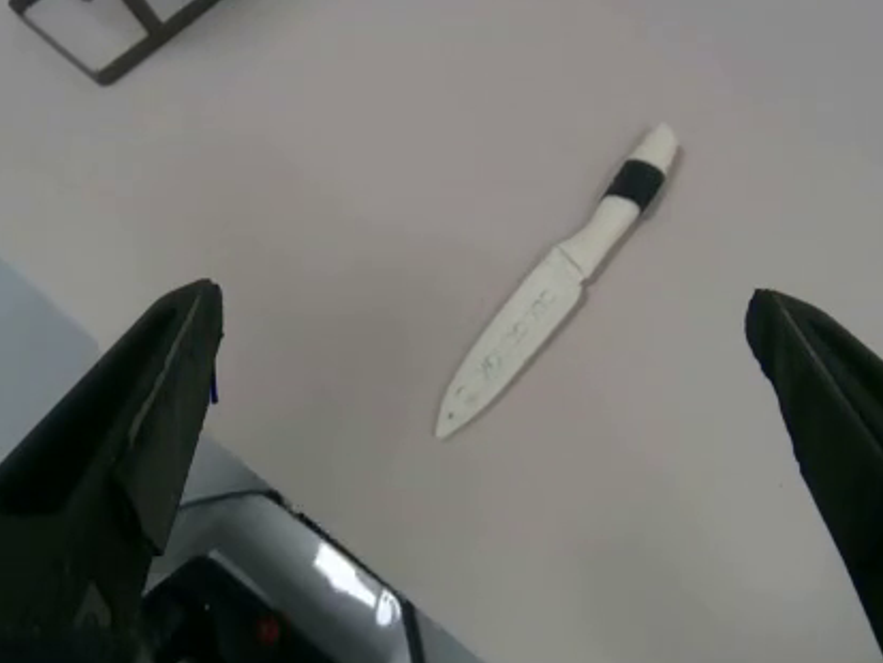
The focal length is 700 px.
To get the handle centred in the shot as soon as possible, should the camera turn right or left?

right

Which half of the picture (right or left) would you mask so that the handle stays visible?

left

